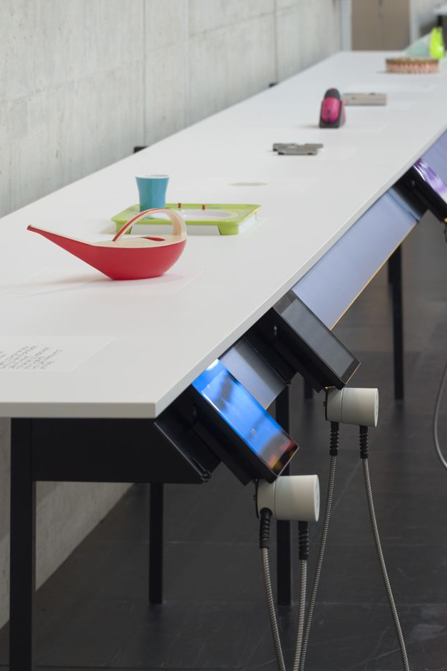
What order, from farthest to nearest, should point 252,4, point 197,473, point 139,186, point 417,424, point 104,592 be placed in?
point 252,4 > point 417,424 > point 104,592 > point 139,186 > point 197,473

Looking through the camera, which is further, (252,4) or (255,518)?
(252,4)

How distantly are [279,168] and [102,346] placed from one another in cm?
144

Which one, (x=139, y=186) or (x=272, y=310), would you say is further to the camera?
(x=139, y=186)

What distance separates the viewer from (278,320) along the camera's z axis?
2.07 m

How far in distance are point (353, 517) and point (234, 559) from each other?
0.39m

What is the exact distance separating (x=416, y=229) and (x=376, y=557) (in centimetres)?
416

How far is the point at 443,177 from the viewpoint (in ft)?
11.6

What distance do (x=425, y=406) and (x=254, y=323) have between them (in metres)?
2.30

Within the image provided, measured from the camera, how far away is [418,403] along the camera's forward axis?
14.0 feet

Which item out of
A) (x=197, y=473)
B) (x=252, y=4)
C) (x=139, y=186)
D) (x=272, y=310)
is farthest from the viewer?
(x=252, y=4)

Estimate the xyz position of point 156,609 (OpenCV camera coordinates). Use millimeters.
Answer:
(-143, 583, 2965)

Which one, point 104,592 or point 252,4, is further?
point 252,4

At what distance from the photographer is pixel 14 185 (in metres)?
2.94

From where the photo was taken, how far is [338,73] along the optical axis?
5.25 meters

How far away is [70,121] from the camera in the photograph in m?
3.26

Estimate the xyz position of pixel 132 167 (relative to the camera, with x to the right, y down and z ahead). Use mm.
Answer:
(-209, -386, 3214)

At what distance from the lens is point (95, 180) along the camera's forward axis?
9.96 ft

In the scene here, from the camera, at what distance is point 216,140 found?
3606mm

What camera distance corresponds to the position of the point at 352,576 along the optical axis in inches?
121

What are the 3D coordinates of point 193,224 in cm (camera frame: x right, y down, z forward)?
(-5, -19, 245)

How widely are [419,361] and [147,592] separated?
1.94m

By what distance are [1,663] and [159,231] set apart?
3.12 feet
